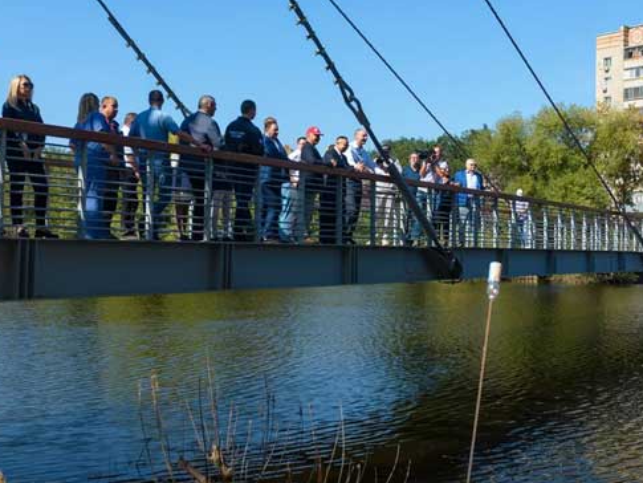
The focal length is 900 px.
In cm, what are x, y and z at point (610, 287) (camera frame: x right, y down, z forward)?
(1595, 252, 4937)

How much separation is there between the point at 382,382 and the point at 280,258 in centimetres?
591

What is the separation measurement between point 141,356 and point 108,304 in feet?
37.1

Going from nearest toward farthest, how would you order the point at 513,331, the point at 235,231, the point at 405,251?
the point at 235,231, the point at 405,251, the point at 513,331

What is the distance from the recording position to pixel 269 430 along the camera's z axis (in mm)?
12657

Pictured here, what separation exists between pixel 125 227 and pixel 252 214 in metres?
2.05

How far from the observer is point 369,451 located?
12093 mm

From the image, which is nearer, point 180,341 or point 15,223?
point 15,223

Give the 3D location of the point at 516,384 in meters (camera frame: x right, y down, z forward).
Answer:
(3.82, 2.79, 17.65)

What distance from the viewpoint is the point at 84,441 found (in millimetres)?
11904

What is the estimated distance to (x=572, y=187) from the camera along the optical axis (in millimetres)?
53981

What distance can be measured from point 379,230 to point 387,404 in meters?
3.13

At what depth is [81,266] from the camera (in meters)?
9.78

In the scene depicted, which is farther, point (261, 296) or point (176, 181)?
point (261, 296)

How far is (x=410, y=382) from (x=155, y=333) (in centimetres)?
831

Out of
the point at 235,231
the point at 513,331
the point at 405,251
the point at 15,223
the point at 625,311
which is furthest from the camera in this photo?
the point at 625,311

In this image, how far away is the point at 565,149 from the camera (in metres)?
55.0

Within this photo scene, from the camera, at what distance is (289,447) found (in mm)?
11854

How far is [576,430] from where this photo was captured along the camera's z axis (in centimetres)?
1369

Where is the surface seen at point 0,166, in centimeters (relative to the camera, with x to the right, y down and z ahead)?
(-304, -71, 856)

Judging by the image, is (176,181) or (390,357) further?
(390,357)

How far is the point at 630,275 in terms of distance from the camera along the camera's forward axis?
52425 millimetres

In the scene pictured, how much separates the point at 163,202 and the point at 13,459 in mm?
3568
